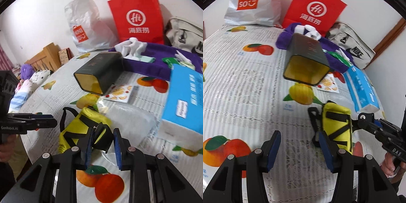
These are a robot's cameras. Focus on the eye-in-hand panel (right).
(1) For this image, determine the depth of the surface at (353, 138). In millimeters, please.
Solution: 194
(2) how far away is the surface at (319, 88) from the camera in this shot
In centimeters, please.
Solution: 21.6
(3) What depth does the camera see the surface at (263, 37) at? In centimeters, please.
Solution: 23.6
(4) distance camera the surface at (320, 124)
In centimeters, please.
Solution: 16.9
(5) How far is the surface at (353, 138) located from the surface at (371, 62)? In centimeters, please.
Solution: 79.4
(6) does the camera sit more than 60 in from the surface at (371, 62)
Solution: No.
